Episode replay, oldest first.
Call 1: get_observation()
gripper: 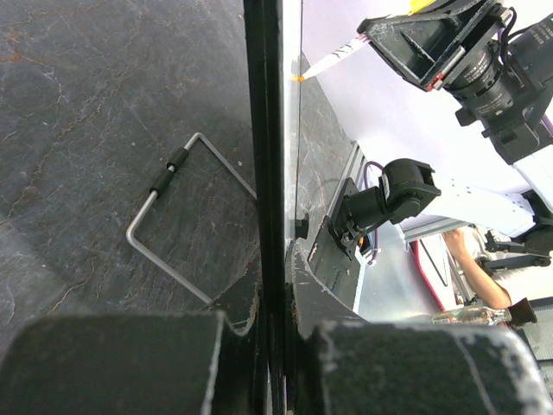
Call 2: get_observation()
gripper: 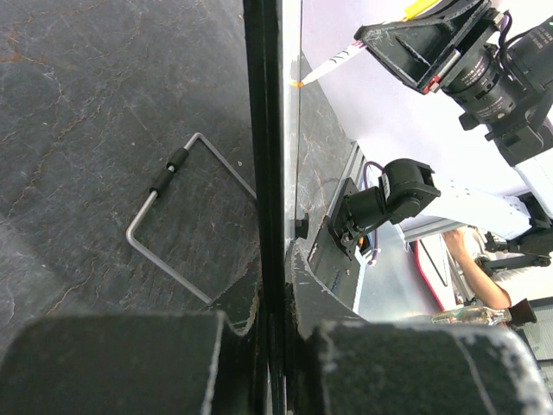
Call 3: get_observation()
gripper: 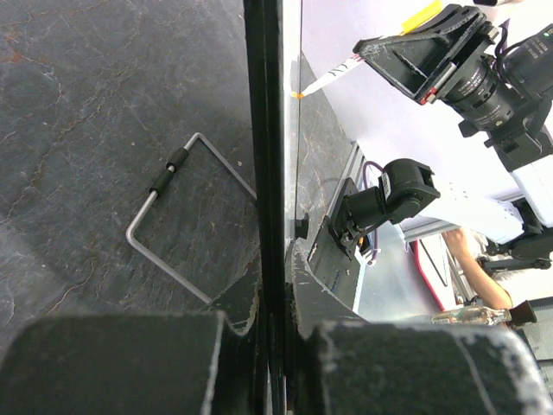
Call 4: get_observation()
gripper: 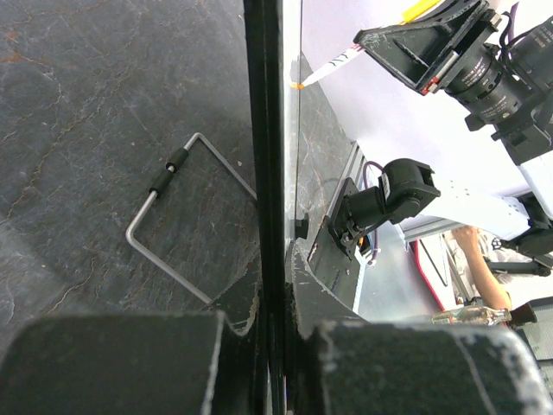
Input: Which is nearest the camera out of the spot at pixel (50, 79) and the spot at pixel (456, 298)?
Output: The spot at pixel (50, 79).
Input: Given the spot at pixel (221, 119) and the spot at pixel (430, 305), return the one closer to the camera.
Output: The spot at pixel (221, 119).
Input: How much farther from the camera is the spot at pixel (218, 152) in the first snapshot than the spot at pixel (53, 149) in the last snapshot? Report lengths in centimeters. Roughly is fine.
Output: 14 cm.
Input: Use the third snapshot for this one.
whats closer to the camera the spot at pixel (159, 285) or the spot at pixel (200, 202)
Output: The spot at pixel (159, 285).
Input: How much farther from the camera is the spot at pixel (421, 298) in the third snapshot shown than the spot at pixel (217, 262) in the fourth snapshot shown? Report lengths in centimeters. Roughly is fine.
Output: 55 cm.
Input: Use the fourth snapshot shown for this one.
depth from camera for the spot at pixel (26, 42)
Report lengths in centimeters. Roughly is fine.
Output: ~22 cm.
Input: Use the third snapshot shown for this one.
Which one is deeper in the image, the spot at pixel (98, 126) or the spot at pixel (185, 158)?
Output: The spot at pixel (185, 158).
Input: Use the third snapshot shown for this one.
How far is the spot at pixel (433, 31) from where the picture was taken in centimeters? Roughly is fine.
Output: ~35 cm.
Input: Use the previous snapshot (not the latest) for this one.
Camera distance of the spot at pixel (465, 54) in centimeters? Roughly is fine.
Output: ~35 cm.
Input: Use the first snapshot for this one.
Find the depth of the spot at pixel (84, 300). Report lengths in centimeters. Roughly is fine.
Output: ~20 cm.
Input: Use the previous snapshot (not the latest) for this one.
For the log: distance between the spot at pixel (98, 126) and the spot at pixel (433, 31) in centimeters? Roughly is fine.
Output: ~33 cm.
